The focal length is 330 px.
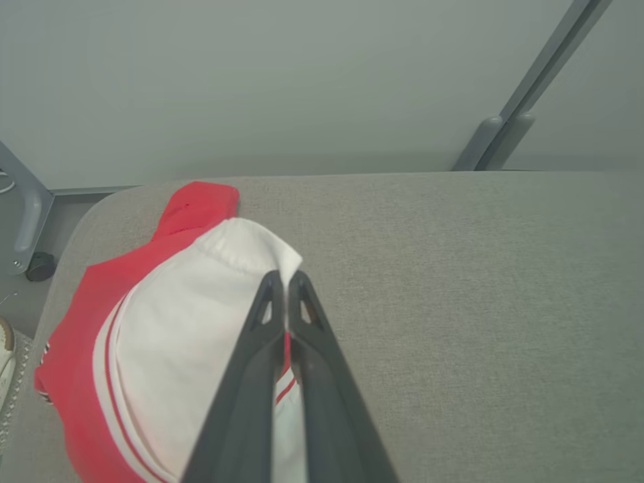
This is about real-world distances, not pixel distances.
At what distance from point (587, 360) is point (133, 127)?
2.314ft

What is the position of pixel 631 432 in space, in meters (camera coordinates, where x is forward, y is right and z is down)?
(0.258, 0.243, 0.150)

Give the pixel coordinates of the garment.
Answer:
(179, 335)

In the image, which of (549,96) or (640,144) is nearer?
(549,96)

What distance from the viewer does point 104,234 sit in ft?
1.116

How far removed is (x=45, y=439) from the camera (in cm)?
23.1

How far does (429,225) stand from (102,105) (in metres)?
0.555

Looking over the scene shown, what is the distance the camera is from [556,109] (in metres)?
0.673

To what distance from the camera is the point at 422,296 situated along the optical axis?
306 mm

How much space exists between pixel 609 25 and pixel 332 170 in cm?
50.2

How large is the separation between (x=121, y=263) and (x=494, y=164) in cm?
78.4

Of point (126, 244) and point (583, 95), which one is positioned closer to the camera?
point (126, 244)

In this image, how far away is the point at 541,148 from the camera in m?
0.765

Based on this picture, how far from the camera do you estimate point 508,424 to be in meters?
0.254

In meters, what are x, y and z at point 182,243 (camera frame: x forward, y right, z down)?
(0.277, -0.122, 0.002)

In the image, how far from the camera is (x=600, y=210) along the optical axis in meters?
0.387

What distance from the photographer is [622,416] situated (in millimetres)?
264
